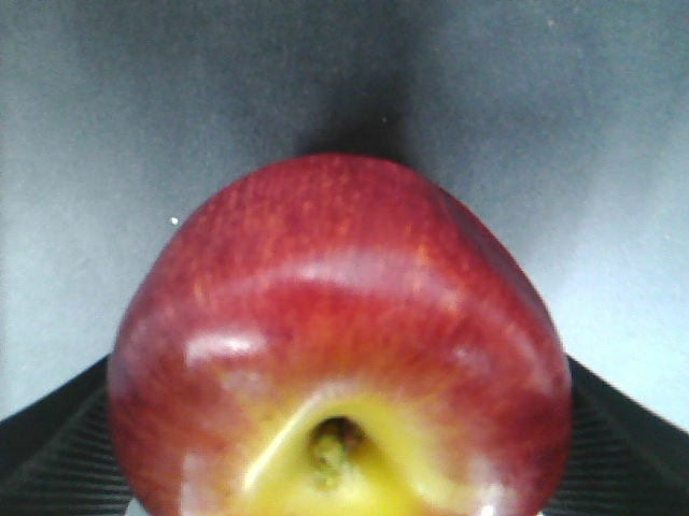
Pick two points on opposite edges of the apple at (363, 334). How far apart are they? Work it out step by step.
Actual span ≈ 6.9 cm
Opposite edges: (118, 334), (557, 334)
Span in the image = 557 - 118 = 439 px
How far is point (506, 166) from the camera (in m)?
0.142
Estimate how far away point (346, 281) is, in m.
0.074
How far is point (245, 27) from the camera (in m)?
0.132
